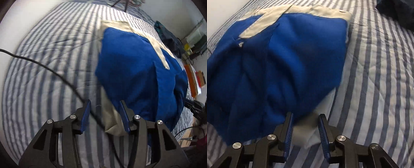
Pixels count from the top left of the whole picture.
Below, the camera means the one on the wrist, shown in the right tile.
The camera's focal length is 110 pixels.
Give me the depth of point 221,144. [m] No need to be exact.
Approximately 0.15 metres.
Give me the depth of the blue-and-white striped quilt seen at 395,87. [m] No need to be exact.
Approximately 0.17 metres.
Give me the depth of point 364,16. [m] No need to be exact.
Approximately 0.28 metres.
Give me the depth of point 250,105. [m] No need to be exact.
Approximately 0.13 metres.
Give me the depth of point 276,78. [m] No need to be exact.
Approximately 0.14 metres.
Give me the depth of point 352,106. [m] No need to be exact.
Approximately 0.17 metres.
